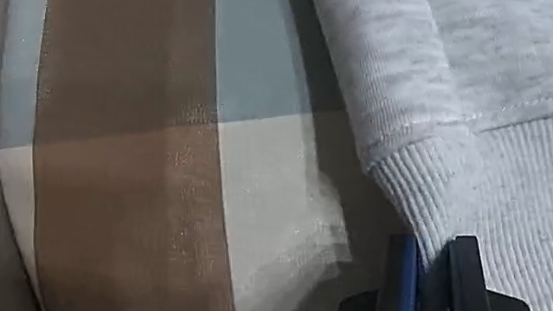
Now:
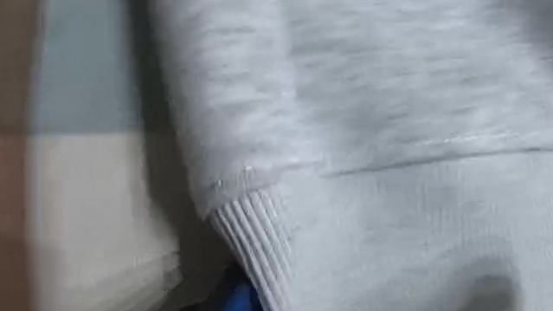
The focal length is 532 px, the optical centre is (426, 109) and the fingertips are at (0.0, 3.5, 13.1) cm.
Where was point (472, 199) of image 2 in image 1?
out of view
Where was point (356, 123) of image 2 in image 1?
[503, 86]
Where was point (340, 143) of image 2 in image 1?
[491, 103]
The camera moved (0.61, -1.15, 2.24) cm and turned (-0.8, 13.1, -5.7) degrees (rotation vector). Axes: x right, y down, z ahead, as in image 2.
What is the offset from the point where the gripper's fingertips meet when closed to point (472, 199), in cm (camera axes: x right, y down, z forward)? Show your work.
Same point in image 1: out of view, so can't triangulate
Estimated depth ≈ 14.4 cm
Right of the camera = (x - centre x) × depth / focal length = (472 - 426) × 14.4 / 532 = 1.2 cm
Down from the camera = (y - centre y) × depth / focal length = (199 - 109) × 14.4 / 532 = 2.4 cm
Offset = (right, down, depth) - fingertips = (1.2, 2.4, 14.4) - (0.0, 3.5, 13.1) = (1.2, -1.1, 1.3) cm
Between the fingers? no
